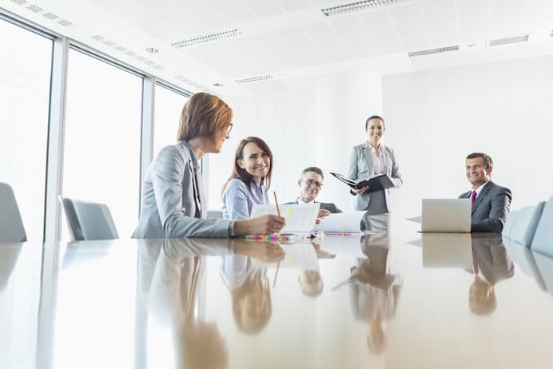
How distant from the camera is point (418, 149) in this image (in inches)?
280

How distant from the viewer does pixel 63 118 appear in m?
4.95

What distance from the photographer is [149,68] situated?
6.12 metres

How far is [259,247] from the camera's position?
40.2 inches

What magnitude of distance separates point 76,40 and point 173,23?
4.35ft

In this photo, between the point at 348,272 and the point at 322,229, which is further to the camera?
the point at 322,229

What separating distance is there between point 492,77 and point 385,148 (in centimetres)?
320

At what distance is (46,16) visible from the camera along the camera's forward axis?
4.48 metres

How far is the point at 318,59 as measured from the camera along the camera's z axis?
6002 mm

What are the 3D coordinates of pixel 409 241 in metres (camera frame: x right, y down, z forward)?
(0.42, 0.18, 1.38)

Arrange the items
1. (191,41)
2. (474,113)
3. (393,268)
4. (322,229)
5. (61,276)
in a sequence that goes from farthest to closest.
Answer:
(474,113)
(191,41)
(322,229)
(393,268)
(61,276)

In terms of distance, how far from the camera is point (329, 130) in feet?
22.0

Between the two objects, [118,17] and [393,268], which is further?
[118,17]

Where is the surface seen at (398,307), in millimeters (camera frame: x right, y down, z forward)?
(70, 71, 253)

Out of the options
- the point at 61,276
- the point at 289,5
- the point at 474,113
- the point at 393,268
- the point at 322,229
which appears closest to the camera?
the point at 61,276

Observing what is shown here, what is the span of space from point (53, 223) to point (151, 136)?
2.15 metres

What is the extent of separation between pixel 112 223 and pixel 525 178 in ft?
20.5

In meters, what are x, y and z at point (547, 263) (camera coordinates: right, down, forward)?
(0.42, 0.12, 0.69)

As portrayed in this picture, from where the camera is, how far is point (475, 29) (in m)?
5.12

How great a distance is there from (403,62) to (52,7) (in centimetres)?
476

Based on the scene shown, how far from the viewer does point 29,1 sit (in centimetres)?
418

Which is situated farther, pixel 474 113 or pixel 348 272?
pixel 474 113

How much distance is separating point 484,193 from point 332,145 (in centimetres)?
390
